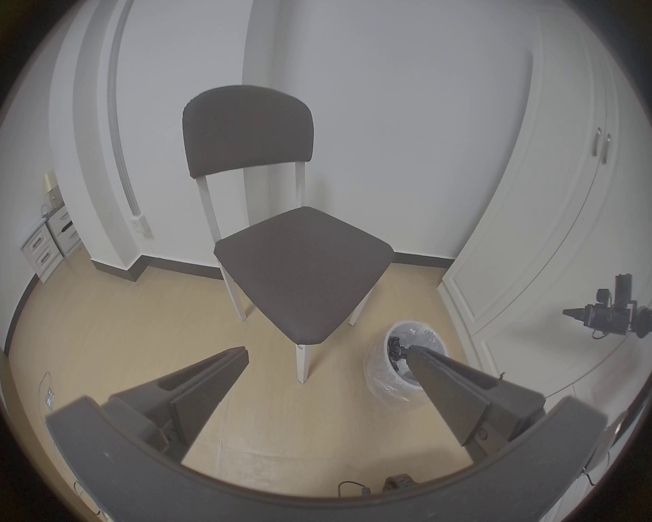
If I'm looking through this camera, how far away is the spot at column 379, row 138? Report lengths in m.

around 0.658m

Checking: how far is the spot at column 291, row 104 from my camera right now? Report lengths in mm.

around 378mm

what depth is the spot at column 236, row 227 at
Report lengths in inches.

around 25.5in

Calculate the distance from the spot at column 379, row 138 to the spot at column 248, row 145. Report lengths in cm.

around 58.3cm

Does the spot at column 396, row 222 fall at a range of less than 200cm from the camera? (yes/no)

yes

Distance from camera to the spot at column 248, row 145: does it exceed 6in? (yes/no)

yes

